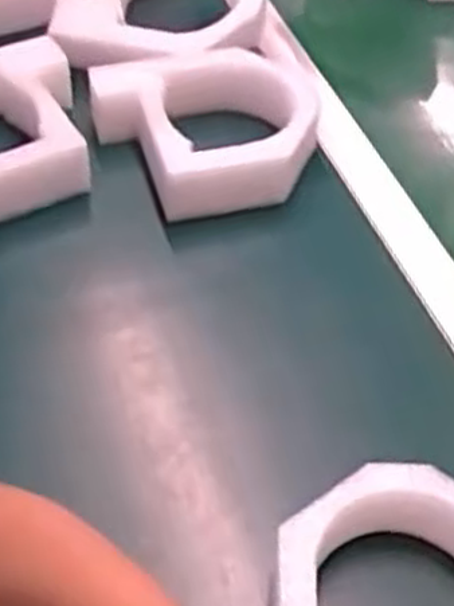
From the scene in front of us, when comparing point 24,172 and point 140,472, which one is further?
point 24,172

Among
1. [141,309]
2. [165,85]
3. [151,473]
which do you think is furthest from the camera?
[165,85]

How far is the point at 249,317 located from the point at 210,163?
122 millimetres

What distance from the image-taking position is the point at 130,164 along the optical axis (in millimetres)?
782

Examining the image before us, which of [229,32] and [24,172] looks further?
[229,32]

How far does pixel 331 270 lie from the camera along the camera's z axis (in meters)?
0.717

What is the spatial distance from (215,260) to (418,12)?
44.4 cm

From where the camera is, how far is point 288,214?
0.746 meters

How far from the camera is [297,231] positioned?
2.396 ft

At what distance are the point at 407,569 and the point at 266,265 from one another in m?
0.242

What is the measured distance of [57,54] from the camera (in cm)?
81.2

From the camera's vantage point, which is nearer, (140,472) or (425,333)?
(140,472)

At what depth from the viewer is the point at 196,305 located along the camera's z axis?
0.711 m

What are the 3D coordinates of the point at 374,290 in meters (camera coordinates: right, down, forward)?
(0.105, -0.008, 0.715)

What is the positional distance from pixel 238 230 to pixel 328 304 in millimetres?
90

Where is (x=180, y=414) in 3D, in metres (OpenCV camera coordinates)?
(-0.031, 0.074, 0.659)

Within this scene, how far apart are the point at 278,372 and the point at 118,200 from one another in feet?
0.596

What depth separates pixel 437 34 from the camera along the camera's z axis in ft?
3.391

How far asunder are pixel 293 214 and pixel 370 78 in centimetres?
40.2

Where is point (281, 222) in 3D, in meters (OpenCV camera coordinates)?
(0.040, -0.059, 0.743)

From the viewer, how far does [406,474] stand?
0.566 meters

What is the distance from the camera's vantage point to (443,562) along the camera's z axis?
58.2 centimetres

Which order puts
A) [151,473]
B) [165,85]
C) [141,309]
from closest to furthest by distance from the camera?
[151,473], [141,309], [165,85]
